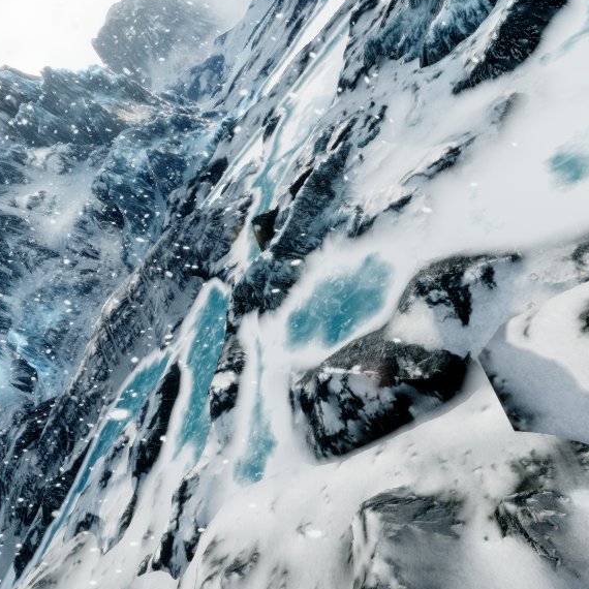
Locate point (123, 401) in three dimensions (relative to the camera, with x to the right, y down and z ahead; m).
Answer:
(-5.87, 3.68, 11.41)

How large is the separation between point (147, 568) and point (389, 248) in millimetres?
6129

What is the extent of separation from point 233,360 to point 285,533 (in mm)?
3242

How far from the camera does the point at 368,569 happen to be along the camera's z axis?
6.51 ft

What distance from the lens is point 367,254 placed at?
5.21 metres

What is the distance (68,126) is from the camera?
112 ft

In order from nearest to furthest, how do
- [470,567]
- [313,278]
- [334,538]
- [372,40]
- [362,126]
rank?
1. [470,567]
2. [334,538]
3. [313,278]
4. [362,126]
5. [372,40]

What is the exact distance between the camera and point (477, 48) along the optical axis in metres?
4.97

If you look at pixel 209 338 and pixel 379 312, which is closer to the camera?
pixel 379 312

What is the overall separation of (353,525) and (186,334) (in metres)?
8.20

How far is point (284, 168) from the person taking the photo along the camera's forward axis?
1018 centimetres

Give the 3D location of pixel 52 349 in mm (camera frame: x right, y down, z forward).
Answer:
(-15546, 3568, 21444)

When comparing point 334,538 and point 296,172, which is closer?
point 334,538

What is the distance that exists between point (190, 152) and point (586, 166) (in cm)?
2268

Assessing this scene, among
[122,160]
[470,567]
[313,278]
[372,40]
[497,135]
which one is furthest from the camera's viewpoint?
[122,160]

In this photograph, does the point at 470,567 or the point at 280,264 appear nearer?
the point at 470,567

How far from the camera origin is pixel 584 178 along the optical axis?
11.0 ft

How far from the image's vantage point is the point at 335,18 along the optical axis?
44.9ft

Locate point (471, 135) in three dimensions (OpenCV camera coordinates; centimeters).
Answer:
(240, -214, 446)

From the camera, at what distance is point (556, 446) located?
2.10m

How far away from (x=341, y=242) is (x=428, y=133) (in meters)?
2.19

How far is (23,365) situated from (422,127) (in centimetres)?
2848

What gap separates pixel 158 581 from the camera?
15.6 ft
